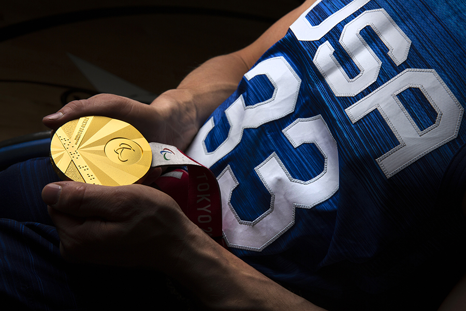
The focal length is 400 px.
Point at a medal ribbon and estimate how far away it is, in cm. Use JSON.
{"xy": [190, 188], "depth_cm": 34.2}
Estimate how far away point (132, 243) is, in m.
0.289
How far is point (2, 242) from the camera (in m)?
0.322
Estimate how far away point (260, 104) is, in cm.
35.3
